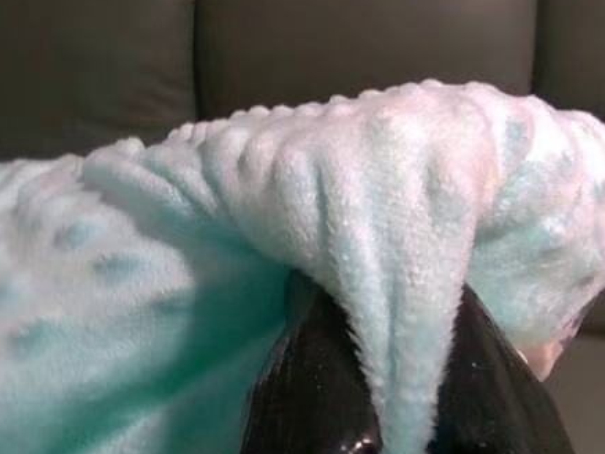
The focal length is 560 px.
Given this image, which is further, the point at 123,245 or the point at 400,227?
the point at 123,245

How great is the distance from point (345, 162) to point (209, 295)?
0.038m

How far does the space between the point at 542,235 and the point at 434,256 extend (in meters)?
0.053

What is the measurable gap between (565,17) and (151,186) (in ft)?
2.835

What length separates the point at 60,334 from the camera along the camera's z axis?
0.093 metres

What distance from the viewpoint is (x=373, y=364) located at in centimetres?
6.4

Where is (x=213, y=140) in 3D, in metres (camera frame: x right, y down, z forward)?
(-0.017, -0.017, 0.111)

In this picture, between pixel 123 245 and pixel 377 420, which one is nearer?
pixel 377 420

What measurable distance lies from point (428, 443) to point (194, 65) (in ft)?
3.101

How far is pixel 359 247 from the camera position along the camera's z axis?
6.8cm

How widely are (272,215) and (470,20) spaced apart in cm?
83.1

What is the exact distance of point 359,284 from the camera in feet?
0.219

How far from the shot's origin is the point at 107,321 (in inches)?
3.74

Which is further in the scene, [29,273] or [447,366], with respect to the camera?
[29,273]

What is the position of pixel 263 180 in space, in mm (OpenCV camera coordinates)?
(-6, -7, 89)

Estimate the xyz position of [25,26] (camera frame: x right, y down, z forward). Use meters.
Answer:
(-0.455, -0.330, 0.941)

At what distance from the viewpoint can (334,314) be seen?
0.068 meters

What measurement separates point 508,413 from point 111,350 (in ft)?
0.206

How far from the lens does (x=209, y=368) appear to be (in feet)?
0.330

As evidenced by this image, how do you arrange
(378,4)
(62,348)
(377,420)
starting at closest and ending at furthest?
(377,420) → (62,348) → (378,4)

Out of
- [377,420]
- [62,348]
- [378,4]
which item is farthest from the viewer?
[378,4]

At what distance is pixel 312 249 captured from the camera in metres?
0.073

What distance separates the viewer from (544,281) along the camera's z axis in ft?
0.380
